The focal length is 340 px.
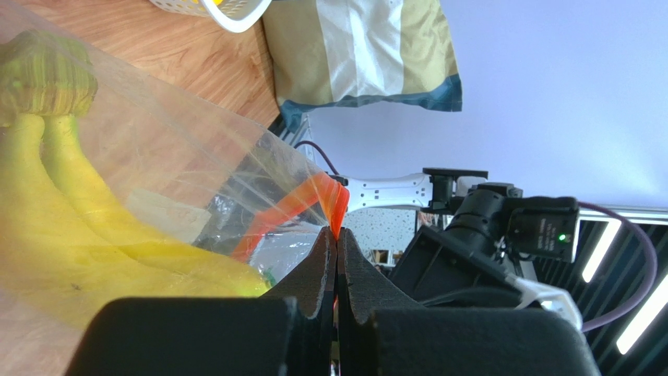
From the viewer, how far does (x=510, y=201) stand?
1.200 feet

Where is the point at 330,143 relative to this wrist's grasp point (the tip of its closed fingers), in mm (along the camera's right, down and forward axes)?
(-21, -148, 767)

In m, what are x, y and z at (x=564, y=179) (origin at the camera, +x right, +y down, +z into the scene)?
(0.568, -0.029, 0.844)

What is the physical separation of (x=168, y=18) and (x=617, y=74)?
0.821m

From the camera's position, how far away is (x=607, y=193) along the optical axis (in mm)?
841

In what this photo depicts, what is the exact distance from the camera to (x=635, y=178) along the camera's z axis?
80.5 centimetres

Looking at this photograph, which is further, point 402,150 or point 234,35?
point 402,150

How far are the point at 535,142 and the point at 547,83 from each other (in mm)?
144

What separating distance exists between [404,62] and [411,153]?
0.322 m

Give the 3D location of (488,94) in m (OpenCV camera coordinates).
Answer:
(0.337, -0.217, 0.757)

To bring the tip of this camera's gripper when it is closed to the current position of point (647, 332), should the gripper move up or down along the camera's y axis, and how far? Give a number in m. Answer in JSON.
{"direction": "down", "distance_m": 0.989}

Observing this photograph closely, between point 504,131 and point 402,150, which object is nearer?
point 504,131

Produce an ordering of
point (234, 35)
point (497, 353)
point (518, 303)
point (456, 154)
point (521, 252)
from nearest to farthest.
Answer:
point (497, 353) → point (518, 303) → point (521, 252) → point (234, 35) → point (456, 154)

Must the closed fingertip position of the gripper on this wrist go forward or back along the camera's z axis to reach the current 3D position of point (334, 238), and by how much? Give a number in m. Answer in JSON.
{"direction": "back", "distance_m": 0.022}

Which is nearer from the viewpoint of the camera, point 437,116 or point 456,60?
point 456,60

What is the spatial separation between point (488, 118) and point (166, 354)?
2.833 feet

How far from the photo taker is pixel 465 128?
0.815 meters

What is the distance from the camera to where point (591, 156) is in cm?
79.5

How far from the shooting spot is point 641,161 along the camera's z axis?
0.777 metres

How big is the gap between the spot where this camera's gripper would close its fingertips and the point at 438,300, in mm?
164

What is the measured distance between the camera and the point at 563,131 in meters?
0.774

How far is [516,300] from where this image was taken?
27.0 cm

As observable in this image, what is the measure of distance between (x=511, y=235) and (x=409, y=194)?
0.285m

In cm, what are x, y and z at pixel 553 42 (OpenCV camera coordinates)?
(43.0, -29.8, 67.2)

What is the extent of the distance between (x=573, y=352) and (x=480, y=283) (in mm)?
278

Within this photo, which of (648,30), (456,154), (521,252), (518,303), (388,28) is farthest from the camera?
(456,154)

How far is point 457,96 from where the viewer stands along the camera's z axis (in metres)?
0.692
